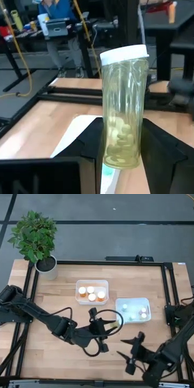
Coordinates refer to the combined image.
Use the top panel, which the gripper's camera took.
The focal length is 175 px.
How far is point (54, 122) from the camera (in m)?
0.599
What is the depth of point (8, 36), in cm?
226.9
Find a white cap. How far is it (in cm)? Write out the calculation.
Location: (124, 54)
Edges: (101, 58), (146, 49)
Span in the image = sqrt((146 - 101)^2 + (58 - 49)^2) = 46 px
Physical span ≈ 2.5 cm
Depth = focal length * physical span / span in the image = 175 * 2.5 / 46 = 9.5 cm
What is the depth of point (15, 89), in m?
2.881
